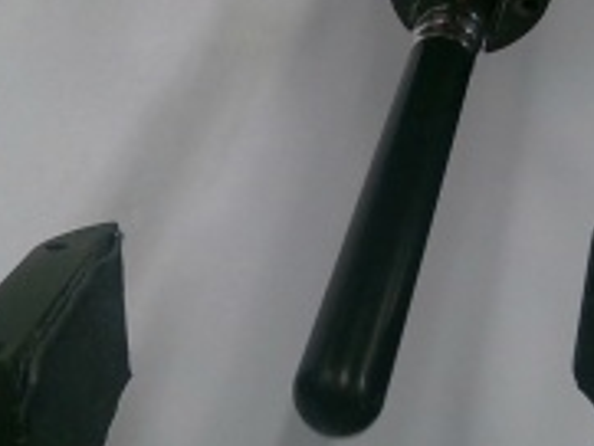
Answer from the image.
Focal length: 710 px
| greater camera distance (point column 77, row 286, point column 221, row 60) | Point column 221, row 60 |
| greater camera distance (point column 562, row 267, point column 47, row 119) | Point column 562, row 267 |
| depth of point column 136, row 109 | 177 millimeters |
